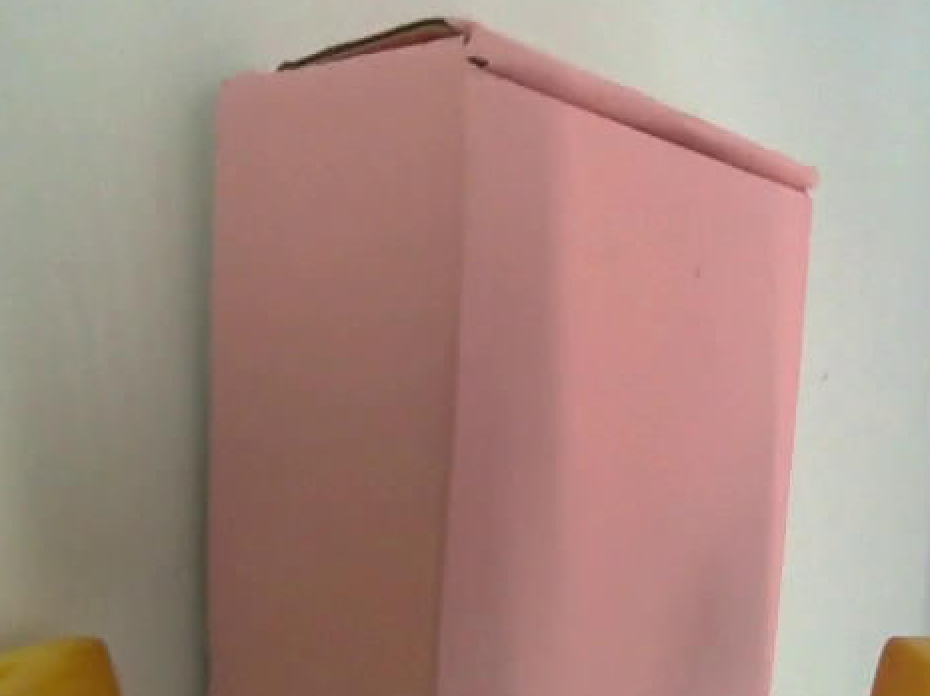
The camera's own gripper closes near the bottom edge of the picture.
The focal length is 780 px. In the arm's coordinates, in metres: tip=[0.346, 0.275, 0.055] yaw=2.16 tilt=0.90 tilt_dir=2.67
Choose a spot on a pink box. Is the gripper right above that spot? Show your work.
Pink box: at (415, 565)
Where the gripper would land: (307, 592)
Gap right in the image ≈ -0.012 m, after correcting for the viewing angle (in raw pixels, the point is right of the landing spot)
Gap up in the image ≈ 0.016 m
Image right, in the arm's axes = (cos(yaw), sin(yaw)) = (cos(2.16), sin(2.16)) = (-0.556, 0.831)
Image up, in the arm's axes = (-sin(yaw), cos(yaw)) = (-0.831, -0.556)
Move = gap right × image right + gap up × image up = -0.012 × (-0.556, 0.831) + 0.016 × (-0.831, -0.556) = (-0.007, -0.019) m
New position = tip + move = (0.346, 0.275) + (-0.007, -0.019) = (0.339, 0.256) m
Length of the move = √((-0.007)² + (-0.019)²) = 0.02025 m
Lined up (within 0.02 m)? 0.02025 ≥ 0.02, so no
